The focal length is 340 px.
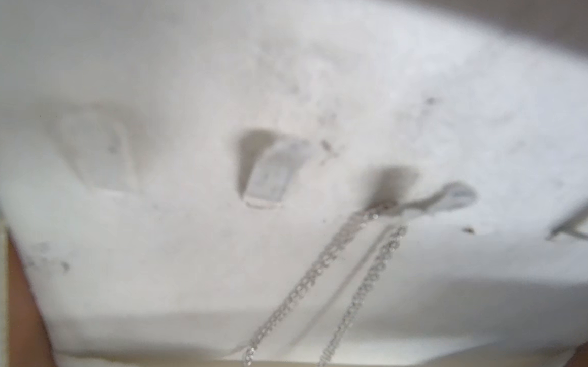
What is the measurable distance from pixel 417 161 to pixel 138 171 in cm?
5.0

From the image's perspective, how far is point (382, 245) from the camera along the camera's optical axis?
8.2 centimetres

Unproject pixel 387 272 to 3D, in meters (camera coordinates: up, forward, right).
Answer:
(-0.022, 0.091, 0.023)

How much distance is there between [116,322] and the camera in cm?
8.5

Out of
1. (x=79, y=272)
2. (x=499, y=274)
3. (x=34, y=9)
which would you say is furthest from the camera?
(x=499, y=274)

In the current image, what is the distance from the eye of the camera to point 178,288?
0.079m

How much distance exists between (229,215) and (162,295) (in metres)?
0.032

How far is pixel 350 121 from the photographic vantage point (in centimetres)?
5.9

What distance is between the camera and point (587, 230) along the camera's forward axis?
9.3 centimetres

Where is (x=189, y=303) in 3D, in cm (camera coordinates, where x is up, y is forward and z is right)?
(-3.0, 8.5, -2.8)

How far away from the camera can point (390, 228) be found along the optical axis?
3.09 inches

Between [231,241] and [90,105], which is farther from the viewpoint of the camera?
[231,241]

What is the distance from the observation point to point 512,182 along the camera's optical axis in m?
0.075

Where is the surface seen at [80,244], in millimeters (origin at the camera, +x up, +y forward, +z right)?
(-12, 63, -44)

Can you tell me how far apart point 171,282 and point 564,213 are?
90mm

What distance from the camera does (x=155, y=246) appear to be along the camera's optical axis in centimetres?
6.8

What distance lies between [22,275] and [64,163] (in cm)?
3.2

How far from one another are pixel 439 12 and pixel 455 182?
32 millimetres

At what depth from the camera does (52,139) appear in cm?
4.9

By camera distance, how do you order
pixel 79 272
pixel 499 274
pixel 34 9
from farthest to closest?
1. pixel 499 274
2. pixel 79 272
3. pixel 34 9

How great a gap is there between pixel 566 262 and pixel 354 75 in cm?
8.8

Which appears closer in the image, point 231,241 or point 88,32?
point 88,32

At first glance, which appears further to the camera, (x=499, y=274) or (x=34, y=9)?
(x=499, y=274)
